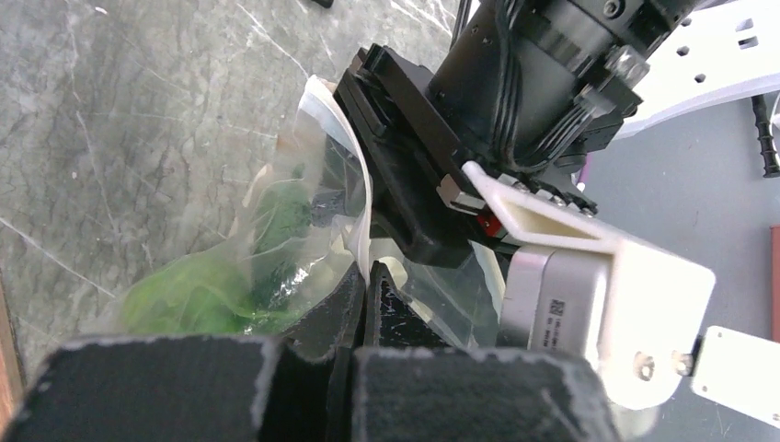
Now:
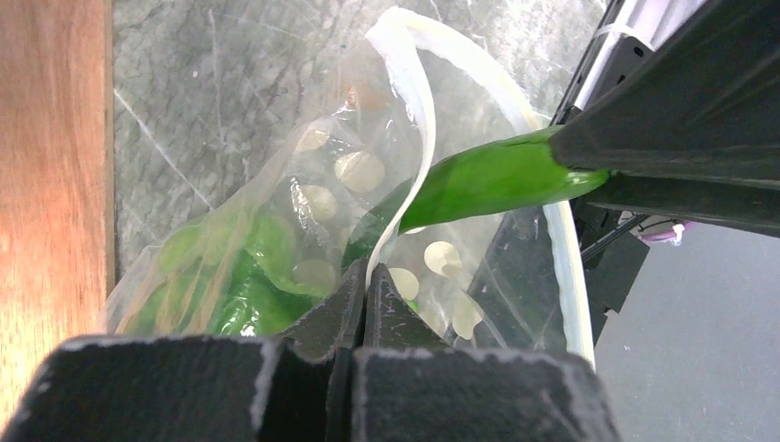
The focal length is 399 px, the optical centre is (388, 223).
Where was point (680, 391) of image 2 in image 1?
hidden
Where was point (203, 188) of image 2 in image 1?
[106, 283]
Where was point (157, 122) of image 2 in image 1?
[43, 230]
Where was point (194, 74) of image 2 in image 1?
[73, 175]
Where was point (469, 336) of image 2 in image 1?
hidden
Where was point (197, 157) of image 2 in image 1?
[93, 255]
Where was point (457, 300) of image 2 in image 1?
hidden
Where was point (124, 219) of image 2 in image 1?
[24, 336]
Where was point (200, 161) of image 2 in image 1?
[98, 257]
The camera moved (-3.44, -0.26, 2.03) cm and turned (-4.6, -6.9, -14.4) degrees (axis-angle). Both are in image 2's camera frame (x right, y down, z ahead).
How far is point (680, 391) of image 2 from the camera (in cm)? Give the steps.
Match in image 1: hidden, so can't triangulate
Depth ≈ 35.4 cm
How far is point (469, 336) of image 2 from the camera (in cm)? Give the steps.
Match in image 1: hidden, so can't triangulate
Depth ≈ 31.0 cm
